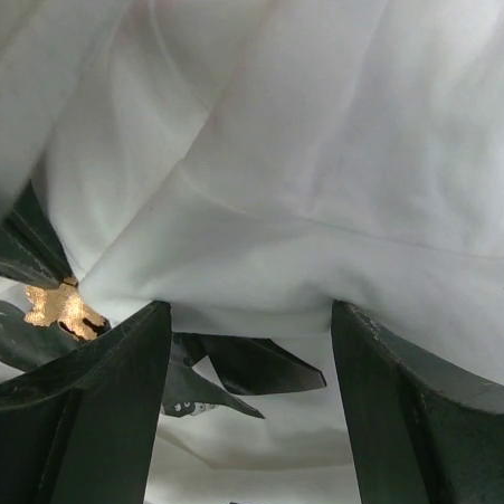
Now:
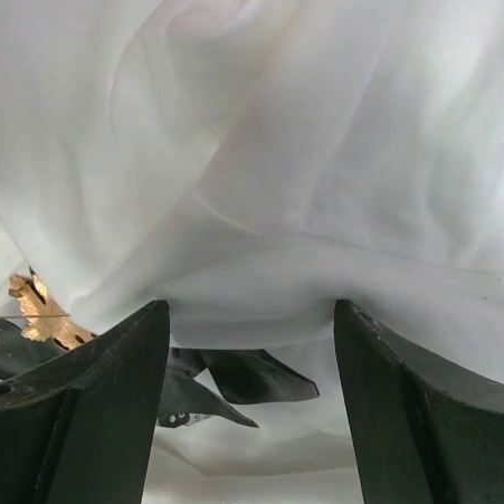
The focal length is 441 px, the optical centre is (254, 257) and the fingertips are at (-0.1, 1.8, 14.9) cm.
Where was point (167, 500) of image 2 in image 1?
[170, 492]
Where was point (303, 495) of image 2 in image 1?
[310, 492]
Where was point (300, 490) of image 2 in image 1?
[306, 486]
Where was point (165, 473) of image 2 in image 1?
[170, 464]
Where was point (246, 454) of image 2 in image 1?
[252, 446]
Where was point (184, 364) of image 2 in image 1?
[184, 352]
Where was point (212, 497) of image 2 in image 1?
[216, 491]
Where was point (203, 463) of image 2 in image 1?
[209, 455]
